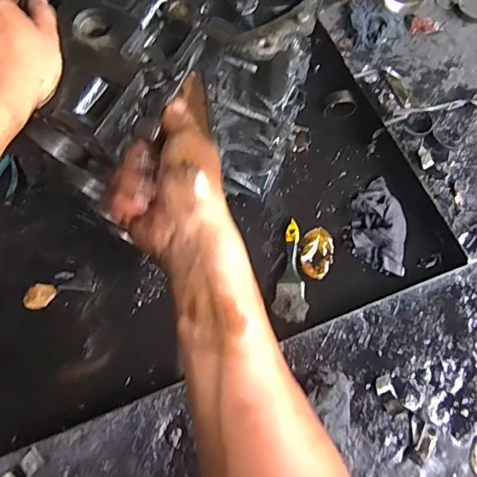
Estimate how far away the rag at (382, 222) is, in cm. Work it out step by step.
Opposite edges: (382, 177), (380, 273)
True size ≈ 17.1 cm
Size in the image = sqrt((382 - 380)^2 + (273 - 177)^2) = 96 px
Focal length ≈ 460 px
Distance = focal length * true size / size in the image = 460 * 17.1 / 96 = 81.9 cm
